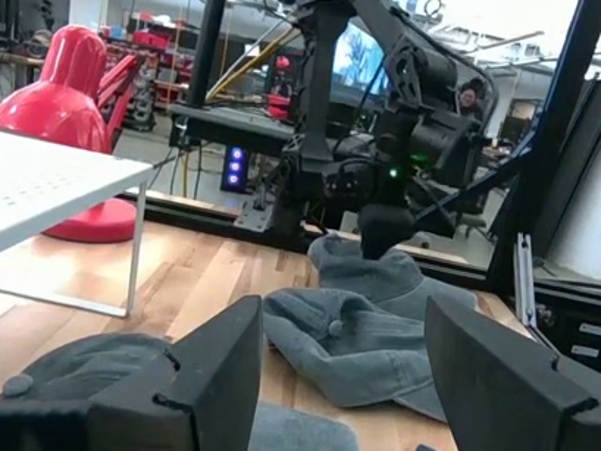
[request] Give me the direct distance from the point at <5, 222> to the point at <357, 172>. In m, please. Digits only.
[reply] 0.422
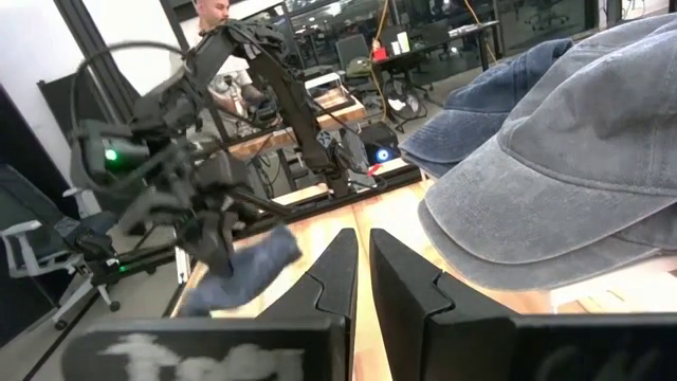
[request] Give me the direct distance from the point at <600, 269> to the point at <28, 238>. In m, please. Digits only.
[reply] 2.838
